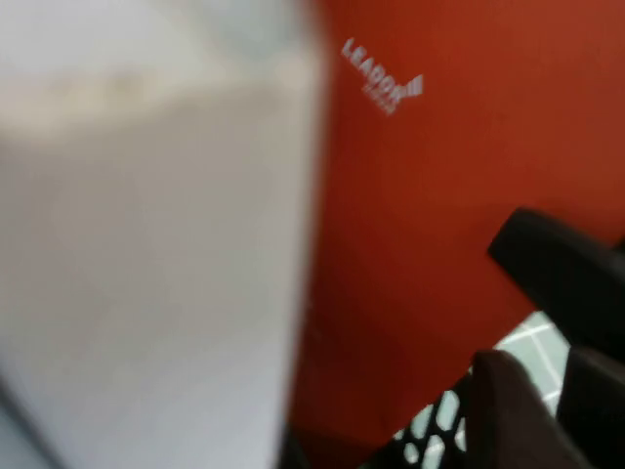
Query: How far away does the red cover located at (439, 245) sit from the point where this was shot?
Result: 22.5 cm.
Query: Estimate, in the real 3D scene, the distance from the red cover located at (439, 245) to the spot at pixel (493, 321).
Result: 3.4 cm.
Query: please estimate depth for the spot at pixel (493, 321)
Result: 21.4 cm.
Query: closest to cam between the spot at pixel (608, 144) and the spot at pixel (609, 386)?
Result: The spot at pixel (609, 386).
